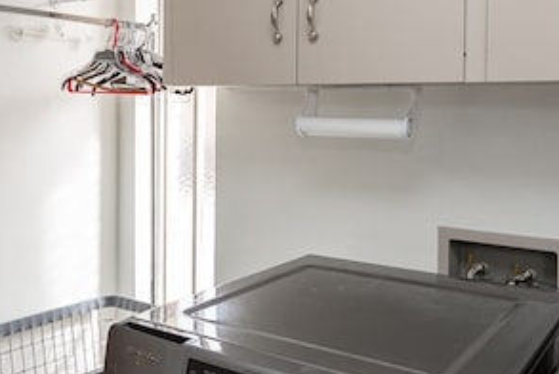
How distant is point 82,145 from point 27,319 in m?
0.64

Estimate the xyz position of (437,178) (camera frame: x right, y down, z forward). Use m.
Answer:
(0.37, -0.02, 1.47)

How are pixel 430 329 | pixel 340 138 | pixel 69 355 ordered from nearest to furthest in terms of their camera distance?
pixel 430 329 < pixel 340 138 < pixel 69 355

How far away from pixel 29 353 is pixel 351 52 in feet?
5.36

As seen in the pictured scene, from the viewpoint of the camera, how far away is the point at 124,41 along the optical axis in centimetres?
193

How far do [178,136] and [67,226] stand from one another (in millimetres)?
525

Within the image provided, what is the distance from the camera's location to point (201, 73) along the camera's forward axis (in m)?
1.44

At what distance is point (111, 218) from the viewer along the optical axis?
2.52 meters

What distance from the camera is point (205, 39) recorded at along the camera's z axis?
1434 mm

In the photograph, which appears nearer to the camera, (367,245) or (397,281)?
(397,281)

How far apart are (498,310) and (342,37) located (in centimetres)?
59

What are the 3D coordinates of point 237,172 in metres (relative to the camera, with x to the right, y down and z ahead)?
(-0.12, -0.05, 1.82)

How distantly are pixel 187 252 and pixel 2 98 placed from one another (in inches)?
33.8

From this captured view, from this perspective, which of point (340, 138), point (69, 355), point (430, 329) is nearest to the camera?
point (430, 329)

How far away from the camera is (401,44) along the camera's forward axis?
3.80ft

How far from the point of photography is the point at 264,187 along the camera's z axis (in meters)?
1.77

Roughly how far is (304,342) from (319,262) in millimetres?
547

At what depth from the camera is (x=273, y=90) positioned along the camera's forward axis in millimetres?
1735

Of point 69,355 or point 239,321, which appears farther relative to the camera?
point 69,355

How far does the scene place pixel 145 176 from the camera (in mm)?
2451

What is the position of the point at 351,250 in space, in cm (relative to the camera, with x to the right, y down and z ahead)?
(18, 16, 161)

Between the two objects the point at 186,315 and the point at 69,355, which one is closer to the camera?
the point at 186,315

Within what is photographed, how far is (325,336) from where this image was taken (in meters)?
1.00
